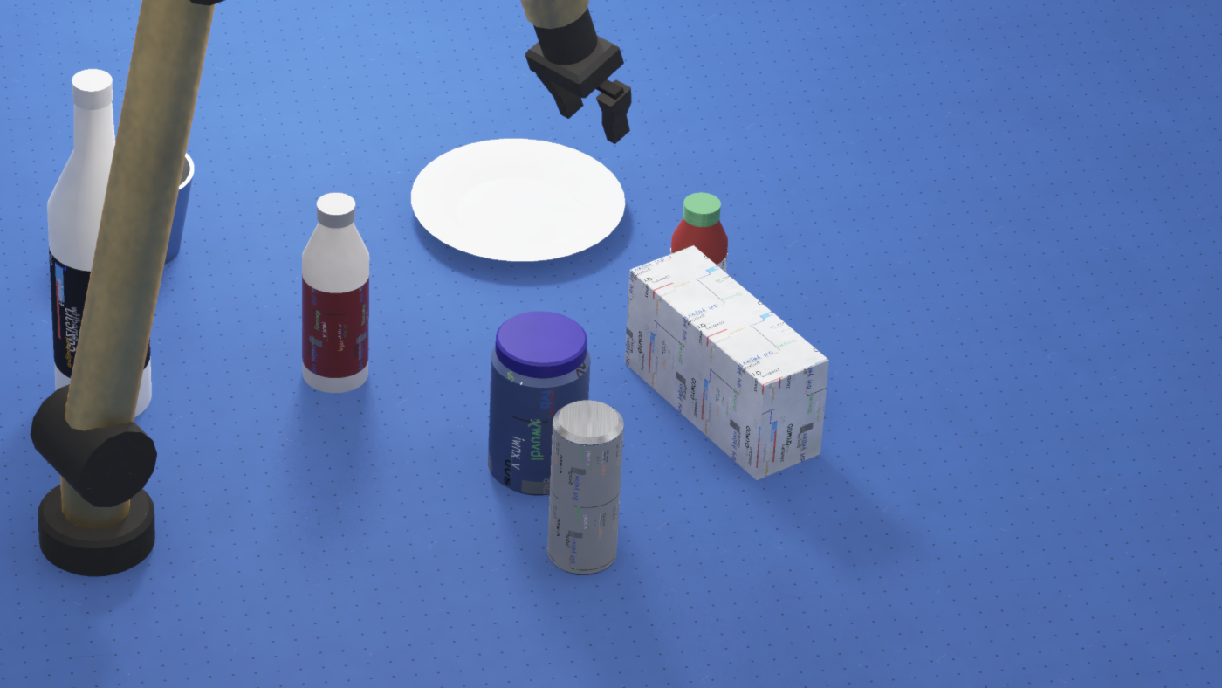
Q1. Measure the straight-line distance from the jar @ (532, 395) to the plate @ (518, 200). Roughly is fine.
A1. 0.4 m

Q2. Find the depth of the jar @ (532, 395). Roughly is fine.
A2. 3.3 m

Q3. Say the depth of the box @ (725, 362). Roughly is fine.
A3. 3.3 m

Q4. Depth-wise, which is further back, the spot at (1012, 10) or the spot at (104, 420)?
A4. the spot at (1012, 10)

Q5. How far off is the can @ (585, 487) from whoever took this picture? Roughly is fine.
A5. 3.2 m

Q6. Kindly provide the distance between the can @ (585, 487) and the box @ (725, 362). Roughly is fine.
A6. 0.2 m

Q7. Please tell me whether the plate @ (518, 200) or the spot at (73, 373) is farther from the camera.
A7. the plate @ (518, 200)

